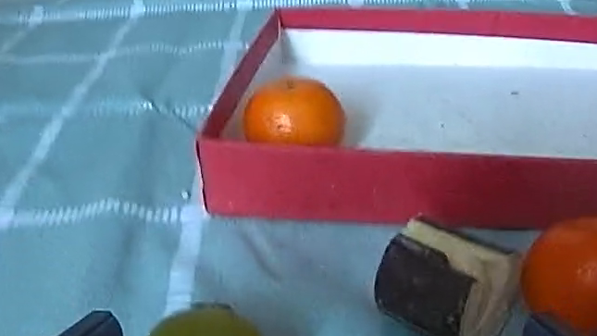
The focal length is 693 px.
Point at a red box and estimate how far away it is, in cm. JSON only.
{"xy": [529, 192], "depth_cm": 24.5}
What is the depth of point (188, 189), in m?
0.289
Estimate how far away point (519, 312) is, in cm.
20.9
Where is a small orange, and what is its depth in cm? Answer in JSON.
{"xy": [294, 112], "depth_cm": 27.8}
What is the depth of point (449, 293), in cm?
18.7
